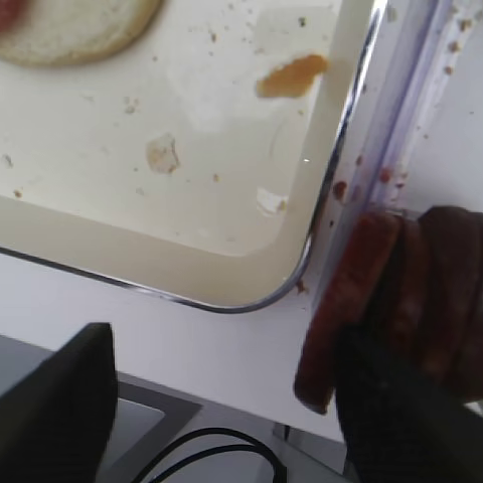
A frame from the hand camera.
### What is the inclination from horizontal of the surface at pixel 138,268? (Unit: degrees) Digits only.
74

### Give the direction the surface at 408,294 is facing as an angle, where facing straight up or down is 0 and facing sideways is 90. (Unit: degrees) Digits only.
32

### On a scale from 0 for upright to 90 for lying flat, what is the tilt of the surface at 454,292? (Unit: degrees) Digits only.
62

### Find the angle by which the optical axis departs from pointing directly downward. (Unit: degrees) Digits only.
24

